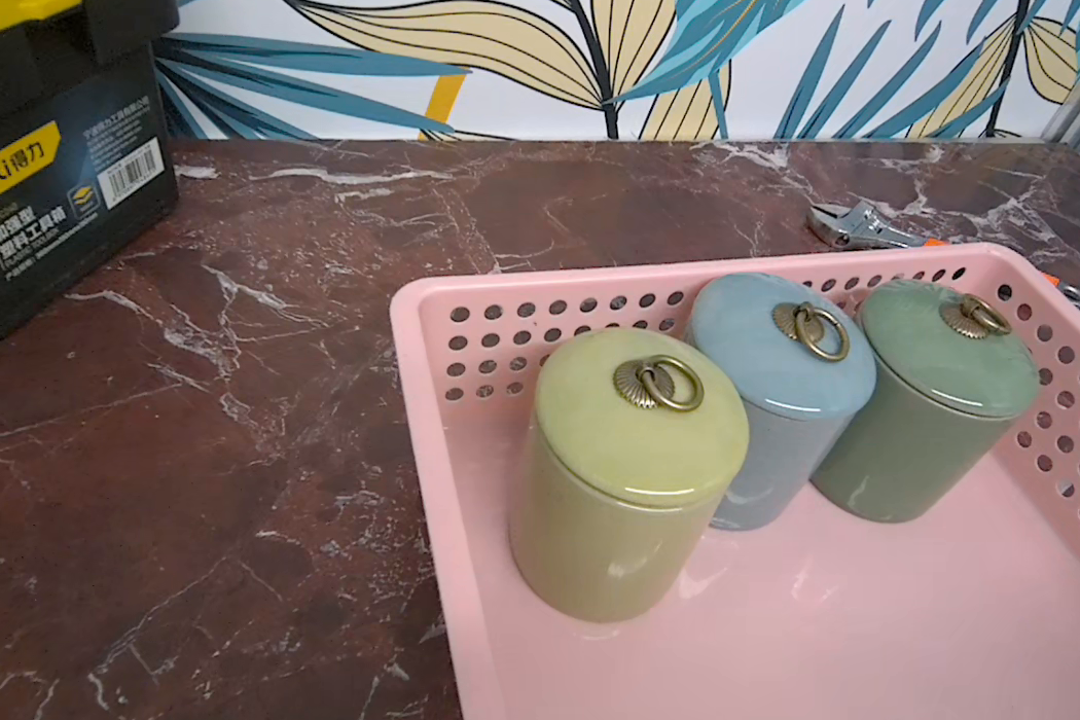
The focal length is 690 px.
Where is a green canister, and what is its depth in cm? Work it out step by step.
Pixel: (959, 371)
Endpoints: (901, 520), (965, 294)
Span in pixels = √((965 - 901)² + (520 - 294)²) = 235 px
Real span ≈ 10.5 cm
Distance from the camera = focal length × real span / span in pixels = 690 × 10.5 / 235 = 30.8 cm
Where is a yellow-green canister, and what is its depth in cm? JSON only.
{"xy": [637, 439], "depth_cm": 23.3}
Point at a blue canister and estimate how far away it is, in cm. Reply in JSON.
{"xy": [788, 346], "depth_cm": 27.7}
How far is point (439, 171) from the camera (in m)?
0.488
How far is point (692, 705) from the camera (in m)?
0.271
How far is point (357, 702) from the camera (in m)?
0.253
